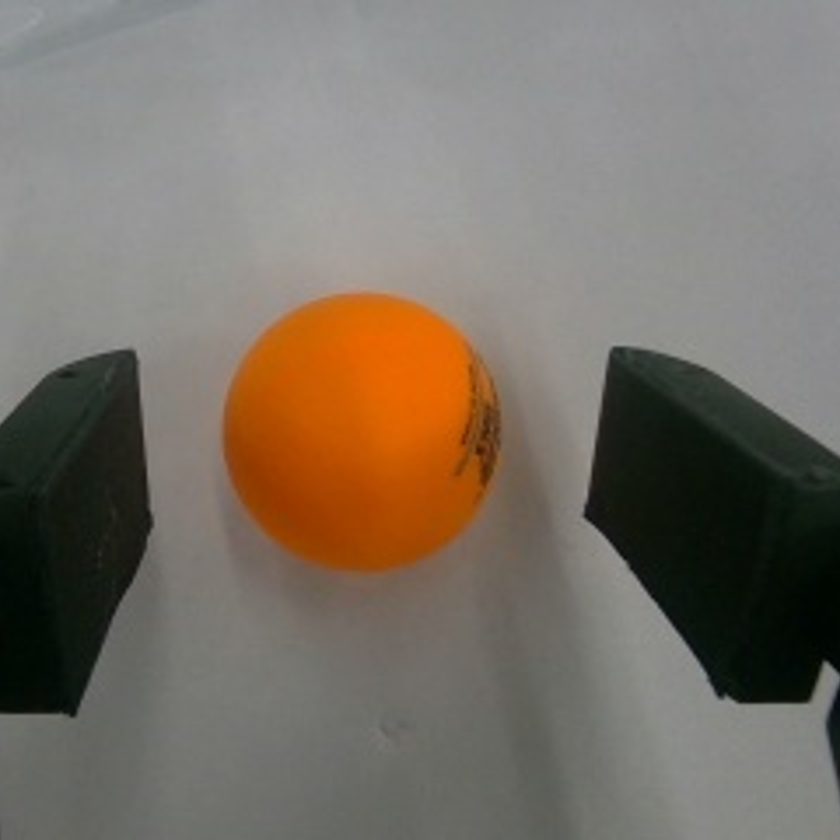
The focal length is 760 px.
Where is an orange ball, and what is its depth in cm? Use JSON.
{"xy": [362, 400], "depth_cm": 9.8}
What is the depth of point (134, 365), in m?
0.099
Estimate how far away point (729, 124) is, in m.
0.141
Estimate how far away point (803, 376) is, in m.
0.133
